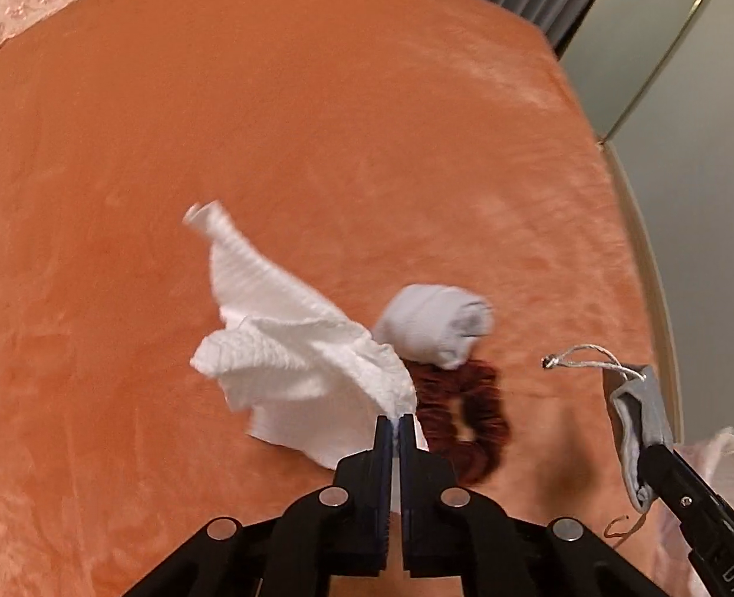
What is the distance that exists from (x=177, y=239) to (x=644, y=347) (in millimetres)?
453

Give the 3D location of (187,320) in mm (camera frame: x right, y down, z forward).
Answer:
(-117, 12, 216)

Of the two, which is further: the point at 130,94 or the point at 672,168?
the point at 672,168

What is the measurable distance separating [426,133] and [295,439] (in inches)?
13.00

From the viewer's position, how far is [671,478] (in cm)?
10.2

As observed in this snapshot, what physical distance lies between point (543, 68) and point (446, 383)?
785 mm

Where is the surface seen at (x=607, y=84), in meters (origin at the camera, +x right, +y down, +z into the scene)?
(1.216, -1.172, 1.349)

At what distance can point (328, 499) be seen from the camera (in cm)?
7.5

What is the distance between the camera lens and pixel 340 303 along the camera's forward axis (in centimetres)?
24.7

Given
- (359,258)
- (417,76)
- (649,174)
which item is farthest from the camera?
(649,174)

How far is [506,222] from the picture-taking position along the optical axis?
32.5 centimetres

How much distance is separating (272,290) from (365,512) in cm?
10.0

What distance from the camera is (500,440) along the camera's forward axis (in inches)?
8.53

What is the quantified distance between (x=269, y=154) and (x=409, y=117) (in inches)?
6.62

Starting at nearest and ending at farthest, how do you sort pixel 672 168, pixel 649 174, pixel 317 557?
pixel 317 557
pixel 672 168
pixel 649 174

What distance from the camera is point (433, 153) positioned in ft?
1.14

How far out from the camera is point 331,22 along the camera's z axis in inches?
18.80

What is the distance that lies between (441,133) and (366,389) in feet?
1.09

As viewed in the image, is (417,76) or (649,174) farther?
(649,174)

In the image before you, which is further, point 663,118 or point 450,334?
point 663,118

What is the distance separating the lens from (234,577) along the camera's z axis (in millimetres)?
54

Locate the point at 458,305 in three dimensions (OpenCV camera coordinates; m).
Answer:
(0.053, 0.004, 0.208)

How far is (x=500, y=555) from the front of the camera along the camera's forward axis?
0.05m
